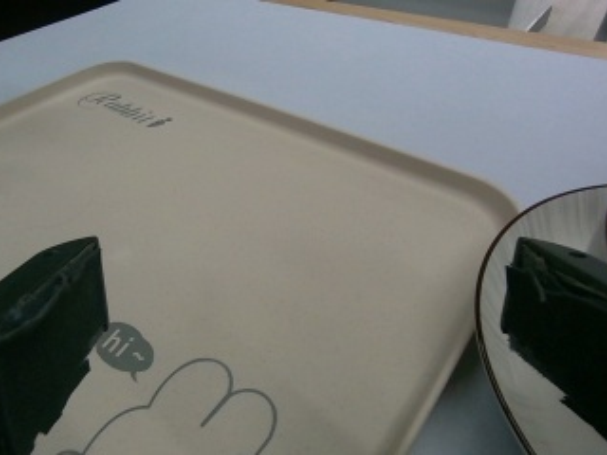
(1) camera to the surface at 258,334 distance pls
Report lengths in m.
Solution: 0.177
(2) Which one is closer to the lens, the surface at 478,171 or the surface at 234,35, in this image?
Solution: surface at 478,171
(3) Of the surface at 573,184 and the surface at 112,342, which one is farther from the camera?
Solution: surface at 573,184
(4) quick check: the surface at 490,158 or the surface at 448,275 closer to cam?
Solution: surface at 448,275
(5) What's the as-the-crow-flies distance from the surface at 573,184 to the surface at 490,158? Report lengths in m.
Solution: 0.046
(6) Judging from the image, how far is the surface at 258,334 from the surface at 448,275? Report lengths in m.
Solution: 0.092
